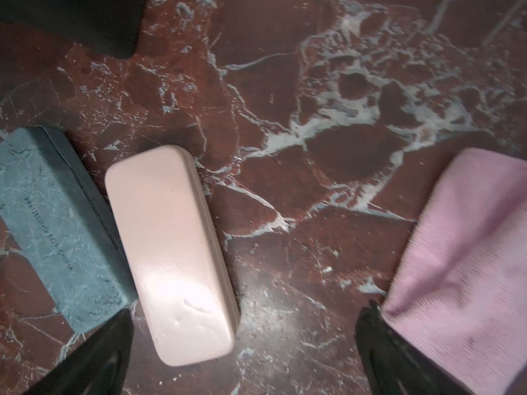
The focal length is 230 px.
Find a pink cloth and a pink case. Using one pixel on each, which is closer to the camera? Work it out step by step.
Pink cloth: at (480, 289), depth ≈ 15.1 cm
Pink case: at (158, 203), depth ≈ 17.8 cm
Depths: 15.1 < 17.8
Closer: pink cloth
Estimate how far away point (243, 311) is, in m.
0.21
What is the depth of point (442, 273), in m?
0.17
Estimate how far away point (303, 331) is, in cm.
20.3
